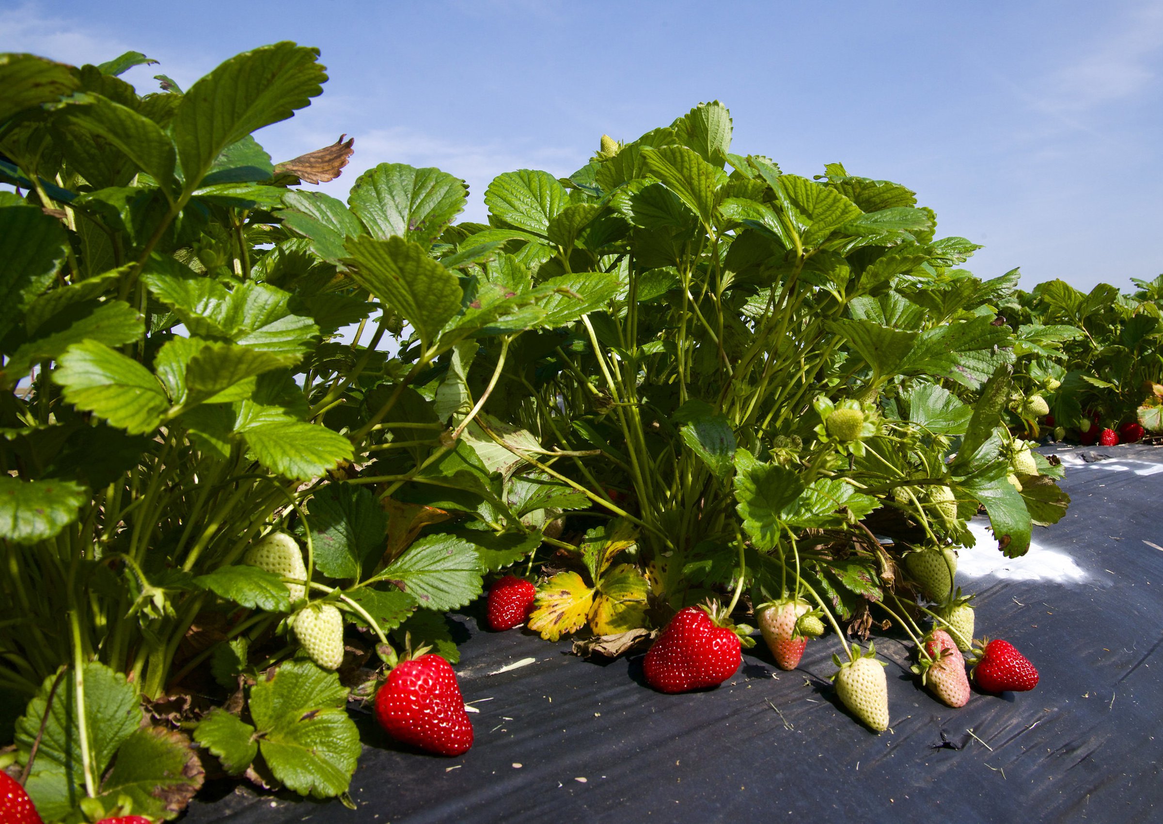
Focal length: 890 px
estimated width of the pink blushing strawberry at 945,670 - 2.4 centimeters.
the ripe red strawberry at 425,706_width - 3.4 centimeters.
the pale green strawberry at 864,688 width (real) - 2.4 centimeters.
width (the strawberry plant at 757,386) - 36.6 centimeters.
